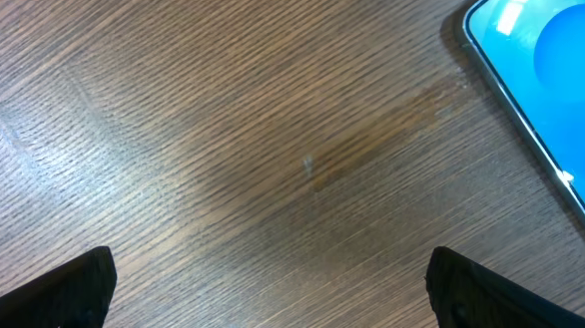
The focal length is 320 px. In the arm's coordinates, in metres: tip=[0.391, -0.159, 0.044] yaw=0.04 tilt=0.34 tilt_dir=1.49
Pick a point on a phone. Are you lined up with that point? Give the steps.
Phone: at (526, 25)
Going straight down, the gripper lands at: (268, 209)
Gap right in the picture ≈ 0.112 m
Gap up in the picture ≈ 0.084 m
Picture right, in the arm's axes = (cos(yaw), sin(yaw)) = (cos(0.04), sin(0.04)) = (0.999, 0.040)
Picture up, in the arm's axes = (-sin(yaw), cos(yaw)) = (-0.040, 0.999)
Move = gap right × picture right + gap up × picture up = 0.112 × (0.999, 0.040) + 0.084 × (-0.040, 0.999) = (0.109, 0.088) m
New position = tip + move = (0.391, -0.159) + (0.109, 0.088) = (0.500, -0.071) m
Length of the move = √(0.109² + 0.088²) = 0.140 m
Lined up (within 0.02 m)? 0.140 ≥ 0.02, so no
